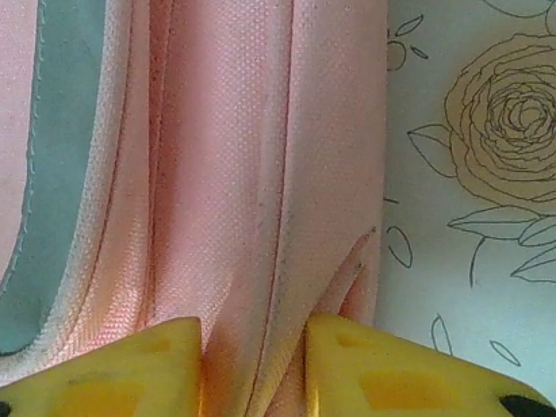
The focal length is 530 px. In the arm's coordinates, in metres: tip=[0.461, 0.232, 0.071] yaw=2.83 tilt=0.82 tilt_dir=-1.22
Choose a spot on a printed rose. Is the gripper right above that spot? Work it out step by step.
Printed rose: pixel (540, 115)
Going straight down, the gripper lands at: (252, 343)
Gap right in the image ≈ 0.045 m
Gap up in the image ≈ 0.045 m
Image right, in the arm's axes = (cos(yaw), sin(yaw)) = (cos(2.83), sin(2.83)) = (-0.952, 0.307)
Image up, in the arm's axes = (-sin(yaw), cos(yaw)) = (-0.307, -0.952)
Move = gap right × image right + gap up × image up = 0.045 × (-0.952, 0.307) + 0.045 × (-0.307, -0.952) = (-0.057, -0.029) m
Goal = tip + move = (0.461, 0.232) + (-0.057, -0.029) = (0.404, 0.203) m
Length of the move = √((-0.057)² + (-0.029)²) = 0.064 m
Lined up (within 0.02 m)? 0.064 ≥ 0.02, so no
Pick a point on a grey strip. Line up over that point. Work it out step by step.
Grey strip: pixel (61, 88)
Going straight down, the gripper lands at: (252, 343)
Gap right in the image ≈ -0.032 m
Gap up in the image ≈ 0.048 m
Image right, in the arm's axes = (cos(yaw), sin(yaw)) = (cos(2.83), sin(2.83)) = (-0.952, 0.307)
Image up, in the arm's axes = (-sin(yaw), cos(yaw)) = (-0.307, -0.952)
Move = gap right × image right + gap up × image up = -0.032 × (-0.952, 0.307) + 0.048 × (-0.307, -0.952) = (0.016, -0.056) m
Goal = tip + move = (0.461, 0.232) + (0.016, -0.056) = (0.477, 0.176) m
Length of the move = √(0.016² + (-0.056)²) = 0.058 m
Lined up before moving (within 0.02 m)? 0.058 ≥ 0.02, so no
